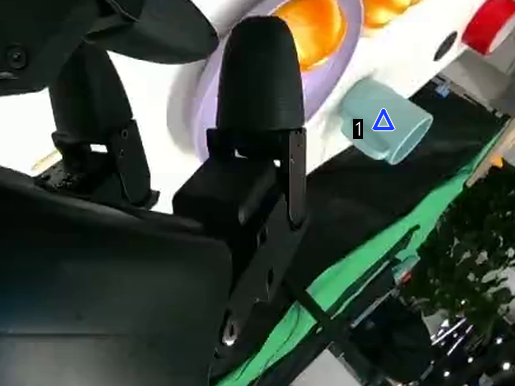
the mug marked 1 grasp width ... 0.116 metres
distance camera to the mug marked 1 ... 0.565 metres
